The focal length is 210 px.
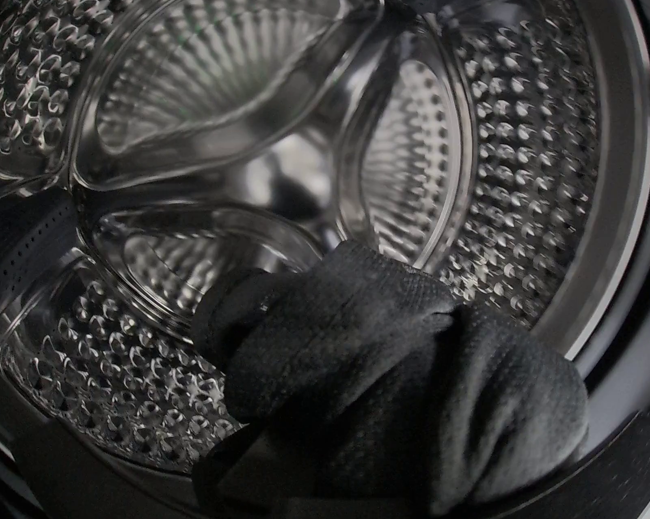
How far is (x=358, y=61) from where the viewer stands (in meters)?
0.16

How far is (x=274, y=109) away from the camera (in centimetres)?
15.7

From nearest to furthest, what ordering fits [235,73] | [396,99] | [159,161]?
1. [235,73]
2. [159,161]
3. [396,99]

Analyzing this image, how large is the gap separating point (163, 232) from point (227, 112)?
144 mm

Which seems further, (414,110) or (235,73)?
(414,110)

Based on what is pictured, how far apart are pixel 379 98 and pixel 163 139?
8.64 inches

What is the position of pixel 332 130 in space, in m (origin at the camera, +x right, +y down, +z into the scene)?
(0.005, -0.120, 0.176)

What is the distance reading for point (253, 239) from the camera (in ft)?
0.74

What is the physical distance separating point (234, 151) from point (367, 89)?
0.473ft

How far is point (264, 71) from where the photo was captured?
0.470 feet

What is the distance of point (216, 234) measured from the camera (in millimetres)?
216

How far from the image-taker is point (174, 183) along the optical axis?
6.95 inches

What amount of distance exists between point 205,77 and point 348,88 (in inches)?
5.23

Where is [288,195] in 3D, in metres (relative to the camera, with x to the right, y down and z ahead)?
(-0.033, -0.058, 0.186)

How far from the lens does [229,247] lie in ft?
0.74

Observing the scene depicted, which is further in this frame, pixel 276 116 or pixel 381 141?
pixel 381 141

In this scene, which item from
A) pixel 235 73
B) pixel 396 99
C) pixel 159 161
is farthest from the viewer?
pixel 396 99

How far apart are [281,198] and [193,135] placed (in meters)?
0.10

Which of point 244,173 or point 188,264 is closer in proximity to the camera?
point 244,173

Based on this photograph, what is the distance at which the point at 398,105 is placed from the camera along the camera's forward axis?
198mm

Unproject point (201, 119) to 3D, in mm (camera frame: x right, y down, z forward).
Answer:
(-113, -123, 152)

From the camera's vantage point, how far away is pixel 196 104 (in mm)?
146

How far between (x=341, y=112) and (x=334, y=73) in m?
0.04
